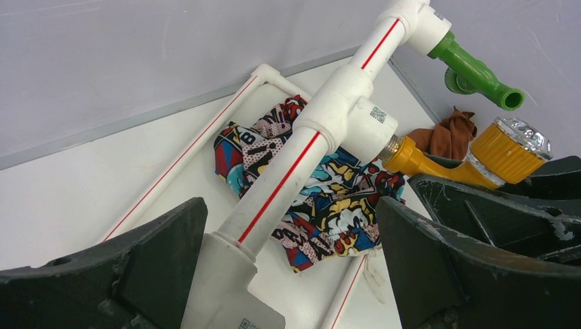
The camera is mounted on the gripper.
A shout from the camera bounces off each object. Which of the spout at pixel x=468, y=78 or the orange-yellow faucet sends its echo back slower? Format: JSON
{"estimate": "the spout"}

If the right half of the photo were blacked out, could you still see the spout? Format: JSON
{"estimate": "no"}

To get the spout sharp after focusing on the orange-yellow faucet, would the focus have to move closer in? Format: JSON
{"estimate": "no"}

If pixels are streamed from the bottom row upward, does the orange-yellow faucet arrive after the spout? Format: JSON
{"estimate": "no"}

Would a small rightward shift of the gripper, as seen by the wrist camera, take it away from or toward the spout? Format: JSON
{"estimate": "toward"}

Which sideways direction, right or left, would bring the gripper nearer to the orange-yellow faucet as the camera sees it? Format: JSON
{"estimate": "right"}

